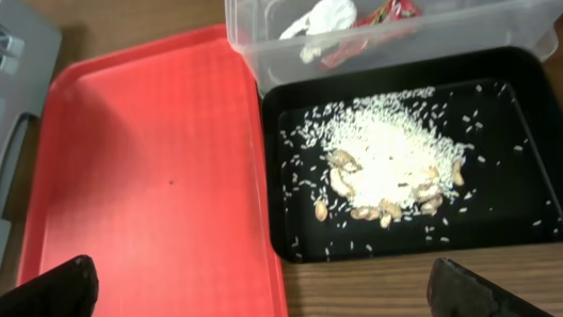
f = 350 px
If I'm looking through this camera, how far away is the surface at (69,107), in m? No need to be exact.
I'd estimate 0.47 m.
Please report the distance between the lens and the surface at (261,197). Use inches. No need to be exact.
Close to 15 in.
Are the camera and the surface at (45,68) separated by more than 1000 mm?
No
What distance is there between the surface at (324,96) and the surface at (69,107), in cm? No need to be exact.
Around 35 cm.
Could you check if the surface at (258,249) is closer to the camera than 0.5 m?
Yes
